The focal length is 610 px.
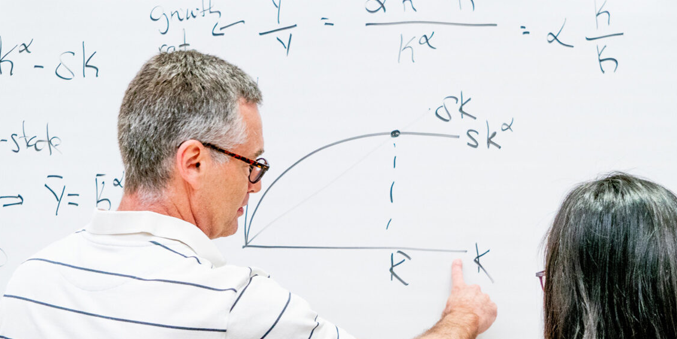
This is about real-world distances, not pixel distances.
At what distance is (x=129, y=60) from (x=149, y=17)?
94 mm

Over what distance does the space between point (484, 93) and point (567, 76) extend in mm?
163

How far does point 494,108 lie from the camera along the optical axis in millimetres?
1152

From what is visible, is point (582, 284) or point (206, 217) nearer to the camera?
point (582, 284)

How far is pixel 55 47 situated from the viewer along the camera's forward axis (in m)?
1.32

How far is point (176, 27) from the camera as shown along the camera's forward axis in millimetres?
1276

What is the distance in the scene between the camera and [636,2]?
3.72 feet

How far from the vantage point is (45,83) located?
1.32 metres

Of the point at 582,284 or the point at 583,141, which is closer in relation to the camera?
the point at 582,284

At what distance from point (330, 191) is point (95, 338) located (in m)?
0.52

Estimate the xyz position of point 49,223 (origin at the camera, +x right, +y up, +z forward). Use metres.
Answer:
(-0.57, -0.11, 1.29)

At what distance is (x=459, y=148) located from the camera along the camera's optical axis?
1.16 metres

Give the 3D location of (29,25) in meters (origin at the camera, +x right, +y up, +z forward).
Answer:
(-0.61, 0.28, 1.33)

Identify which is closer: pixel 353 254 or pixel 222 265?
pixel 222 265

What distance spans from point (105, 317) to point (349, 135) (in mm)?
569

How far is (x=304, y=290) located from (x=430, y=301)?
0.81ft

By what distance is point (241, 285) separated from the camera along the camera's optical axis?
0.79 metres

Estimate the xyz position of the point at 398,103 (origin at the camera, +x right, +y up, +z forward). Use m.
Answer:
(0.12, 0.12, 1.19)

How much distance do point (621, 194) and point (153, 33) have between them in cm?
97

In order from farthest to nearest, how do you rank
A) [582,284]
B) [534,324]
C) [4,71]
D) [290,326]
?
[4,71], [534,324], [290,326], [582,284]

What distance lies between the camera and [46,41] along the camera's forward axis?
133 centimetres

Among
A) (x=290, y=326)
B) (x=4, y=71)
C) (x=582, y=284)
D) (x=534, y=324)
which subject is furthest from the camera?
(x=4, y=71)

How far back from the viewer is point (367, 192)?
1179 millimetres
